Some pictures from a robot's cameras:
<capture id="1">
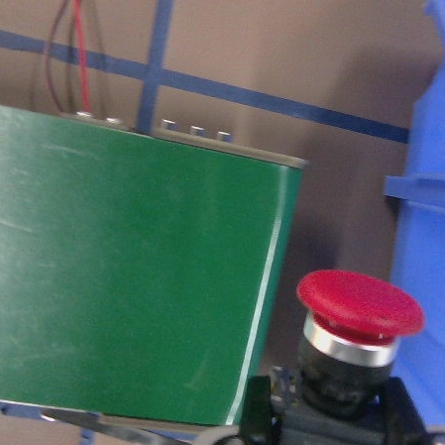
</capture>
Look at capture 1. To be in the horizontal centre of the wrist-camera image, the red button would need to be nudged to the left.
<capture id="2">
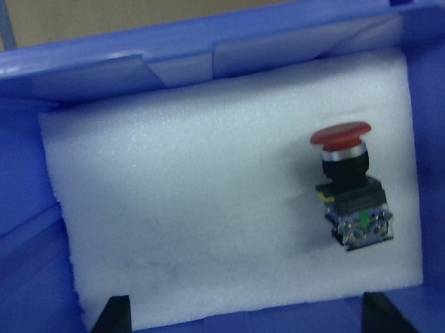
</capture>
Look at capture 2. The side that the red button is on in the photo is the right.
